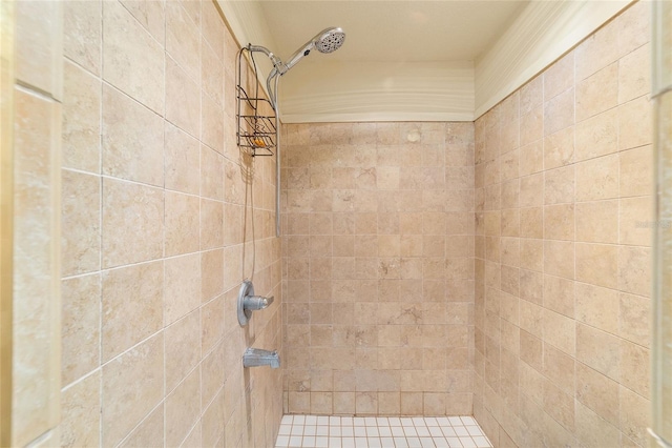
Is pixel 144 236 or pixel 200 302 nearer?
pixel 144 236

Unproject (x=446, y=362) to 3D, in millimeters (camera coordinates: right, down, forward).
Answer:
(748, 933, 1980)

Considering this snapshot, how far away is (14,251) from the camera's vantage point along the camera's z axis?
240 millimetres

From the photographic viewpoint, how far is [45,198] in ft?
0.88

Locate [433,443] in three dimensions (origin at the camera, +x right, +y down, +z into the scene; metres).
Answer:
(0.58, 1.30, 1.75)

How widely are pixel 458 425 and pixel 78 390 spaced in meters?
2.14

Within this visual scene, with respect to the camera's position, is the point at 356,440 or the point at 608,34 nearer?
the point at 608,34

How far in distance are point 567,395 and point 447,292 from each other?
86 cm

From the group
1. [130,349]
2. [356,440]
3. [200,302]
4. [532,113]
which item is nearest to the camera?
[130,349]

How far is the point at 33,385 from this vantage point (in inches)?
9.7

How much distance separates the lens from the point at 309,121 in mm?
2018

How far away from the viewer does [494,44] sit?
69.9 inches

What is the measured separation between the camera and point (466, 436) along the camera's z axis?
1.79 metres

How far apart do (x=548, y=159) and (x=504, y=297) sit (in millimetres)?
769

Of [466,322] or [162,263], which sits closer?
[162,263]

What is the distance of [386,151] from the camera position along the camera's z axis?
2.01 meters

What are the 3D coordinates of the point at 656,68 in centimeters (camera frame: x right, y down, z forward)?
(32, -16, 29)

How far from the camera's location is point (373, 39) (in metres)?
1.74

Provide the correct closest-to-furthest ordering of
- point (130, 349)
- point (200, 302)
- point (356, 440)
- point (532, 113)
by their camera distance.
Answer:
point (130, 349)
point (200, 302)
point (532, 113)
point (356, 440)

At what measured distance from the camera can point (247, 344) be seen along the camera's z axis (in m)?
1.24

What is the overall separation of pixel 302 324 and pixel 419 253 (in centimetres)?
93

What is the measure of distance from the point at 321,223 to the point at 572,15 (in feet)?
5.16

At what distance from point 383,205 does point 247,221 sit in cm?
103
